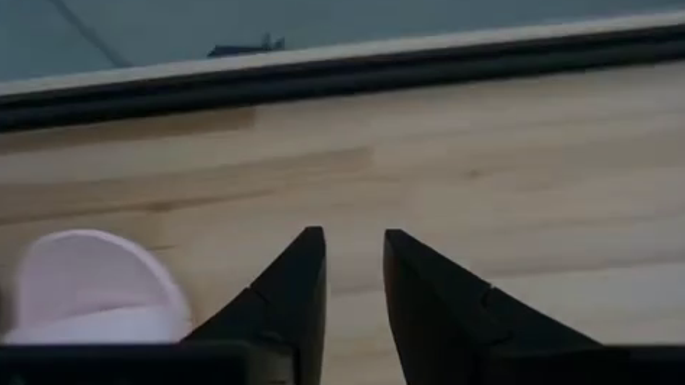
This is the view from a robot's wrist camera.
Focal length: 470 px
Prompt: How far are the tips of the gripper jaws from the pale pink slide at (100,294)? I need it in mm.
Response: 206 millimetres.

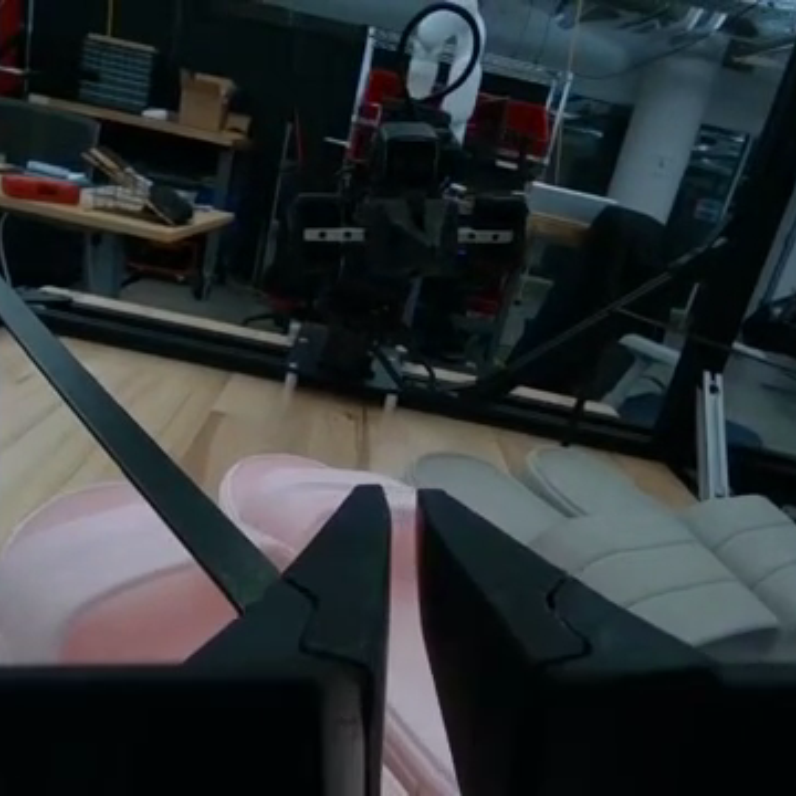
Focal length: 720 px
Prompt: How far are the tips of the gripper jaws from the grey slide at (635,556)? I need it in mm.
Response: 251 millimetres.

